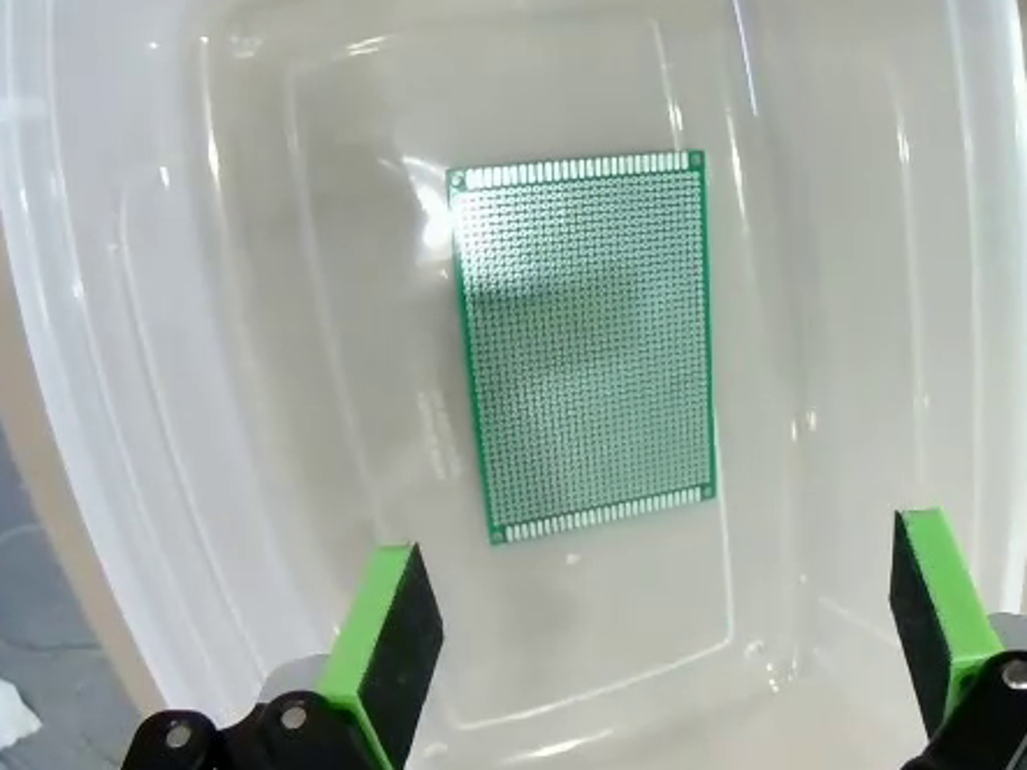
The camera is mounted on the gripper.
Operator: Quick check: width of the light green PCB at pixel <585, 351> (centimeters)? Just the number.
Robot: 8.0
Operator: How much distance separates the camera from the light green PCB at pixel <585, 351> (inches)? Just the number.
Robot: 10.5
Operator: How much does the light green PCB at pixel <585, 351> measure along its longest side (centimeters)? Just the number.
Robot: 12.1
